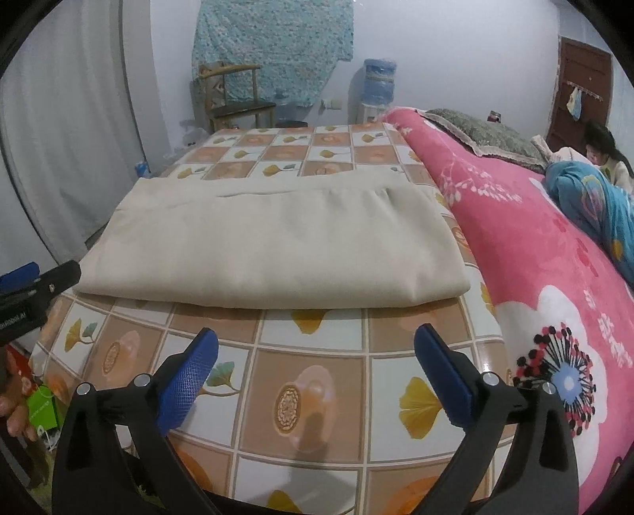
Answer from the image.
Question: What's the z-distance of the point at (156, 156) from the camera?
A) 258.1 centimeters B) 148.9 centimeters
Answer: B) 148.9 centimeters

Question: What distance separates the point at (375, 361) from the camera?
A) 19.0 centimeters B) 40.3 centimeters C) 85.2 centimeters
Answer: A) 19.0 centimeters

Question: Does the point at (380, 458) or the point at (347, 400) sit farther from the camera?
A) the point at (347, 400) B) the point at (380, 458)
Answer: A) the point at (347, 400)

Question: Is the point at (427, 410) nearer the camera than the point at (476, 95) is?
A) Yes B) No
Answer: A) Yes

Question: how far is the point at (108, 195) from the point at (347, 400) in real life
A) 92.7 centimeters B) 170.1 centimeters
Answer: B) 170.1 centimeters

